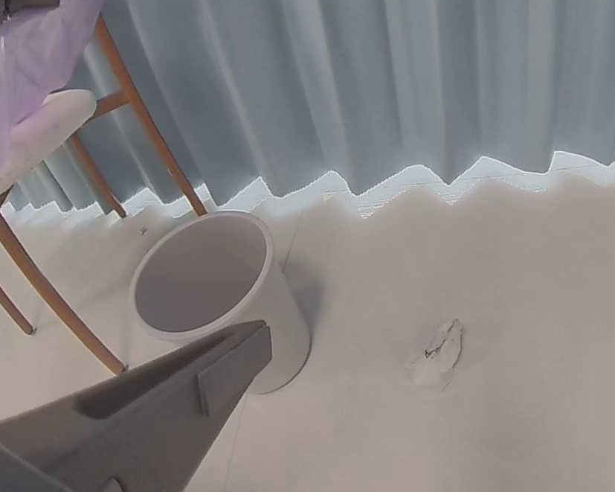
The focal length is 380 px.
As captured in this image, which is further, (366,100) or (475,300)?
(366,100)

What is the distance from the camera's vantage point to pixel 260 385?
67.3cm

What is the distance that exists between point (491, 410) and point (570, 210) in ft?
1.51

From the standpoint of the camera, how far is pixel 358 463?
22.16 inches

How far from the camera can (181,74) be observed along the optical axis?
34.30 inches

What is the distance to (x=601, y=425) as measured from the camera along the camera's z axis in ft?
1.45

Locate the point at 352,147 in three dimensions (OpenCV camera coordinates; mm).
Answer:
(97, -220, 862)

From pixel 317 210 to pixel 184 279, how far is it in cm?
39.9

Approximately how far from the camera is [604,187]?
693 millimetres

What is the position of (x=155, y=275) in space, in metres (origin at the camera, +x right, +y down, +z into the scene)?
(-0.246, 0.053, 0.656)

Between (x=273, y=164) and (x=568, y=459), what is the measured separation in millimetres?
841

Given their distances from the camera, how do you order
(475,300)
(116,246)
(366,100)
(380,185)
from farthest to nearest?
1. (116,246)
2. (380,185)
3. (366,100)
4. (475,300)

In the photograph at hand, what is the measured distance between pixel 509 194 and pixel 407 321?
1.270 feet

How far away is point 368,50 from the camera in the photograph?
72.1cm

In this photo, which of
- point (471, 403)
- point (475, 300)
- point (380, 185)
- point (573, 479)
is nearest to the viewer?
point (573, 479)

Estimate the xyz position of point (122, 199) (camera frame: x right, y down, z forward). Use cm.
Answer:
(-56.8, -11.3, 120.1)

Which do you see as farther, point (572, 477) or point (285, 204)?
point (285, 204)

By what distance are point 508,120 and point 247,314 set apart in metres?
0.65

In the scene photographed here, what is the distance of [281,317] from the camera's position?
0.61 meters

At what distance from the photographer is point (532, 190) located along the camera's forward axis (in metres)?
0.77

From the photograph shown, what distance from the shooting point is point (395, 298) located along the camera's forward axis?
0.73 m

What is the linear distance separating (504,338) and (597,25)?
0.61 meters

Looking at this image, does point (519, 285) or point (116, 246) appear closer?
point (519, 285)
